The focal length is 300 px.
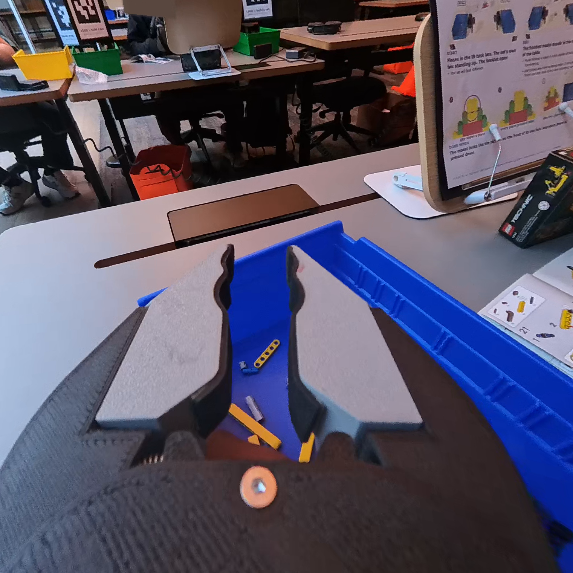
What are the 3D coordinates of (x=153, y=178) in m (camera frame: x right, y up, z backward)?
(-0.752, 0.606, -1.616)

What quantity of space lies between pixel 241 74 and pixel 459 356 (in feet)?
5.16

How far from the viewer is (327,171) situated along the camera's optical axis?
63.0 cm

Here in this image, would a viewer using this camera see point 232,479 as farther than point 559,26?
No

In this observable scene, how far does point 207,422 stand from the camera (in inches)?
2.85

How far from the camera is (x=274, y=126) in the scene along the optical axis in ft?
6.97

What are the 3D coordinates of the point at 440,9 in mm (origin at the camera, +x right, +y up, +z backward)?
(168, 307, -342)

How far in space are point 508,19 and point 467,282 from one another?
0.33 meters

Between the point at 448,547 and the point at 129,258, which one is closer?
the point at 448,547

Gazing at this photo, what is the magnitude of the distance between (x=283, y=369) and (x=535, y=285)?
30.3 cm

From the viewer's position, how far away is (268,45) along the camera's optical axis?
63.84 inches

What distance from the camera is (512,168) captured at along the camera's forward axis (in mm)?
446

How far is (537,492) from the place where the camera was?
23.9 cm

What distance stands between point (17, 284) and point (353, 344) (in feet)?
1.62

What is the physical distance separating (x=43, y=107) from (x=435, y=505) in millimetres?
1863

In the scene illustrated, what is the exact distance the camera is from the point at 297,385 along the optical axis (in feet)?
0.24

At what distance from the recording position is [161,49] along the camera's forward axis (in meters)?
1.62

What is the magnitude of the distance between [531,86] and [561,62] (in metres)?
0.06

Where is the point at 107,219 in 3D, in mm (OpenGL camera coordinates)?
(-313, 117, -499)

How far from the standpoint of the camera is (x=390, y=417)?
67mm

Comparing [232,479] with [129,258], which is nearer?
[232,479]
